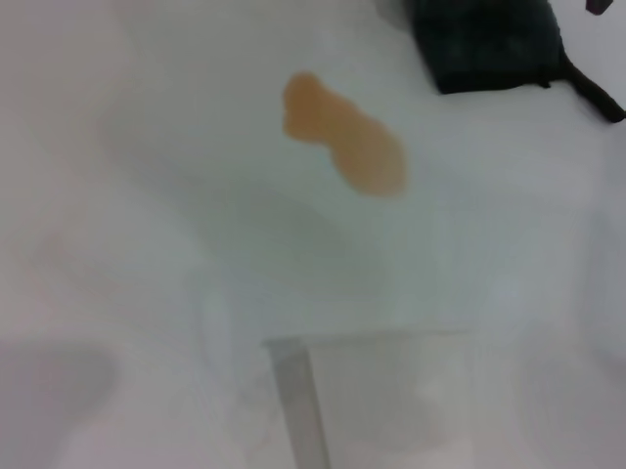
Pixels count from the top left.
What is the distance between the camera and point (455,16), in cm?
approximately 35.2 cm
Estimate the distance between the camera and point (571,171). Report lengths in cm.
approximately 36.7 cm
How far does point (495,116) lie from the point of view of this shot, in cm?
approximately 36.3 cm
What's the z-distance of point (609,173) from the camera, in cm?
approximately 37.6 cm
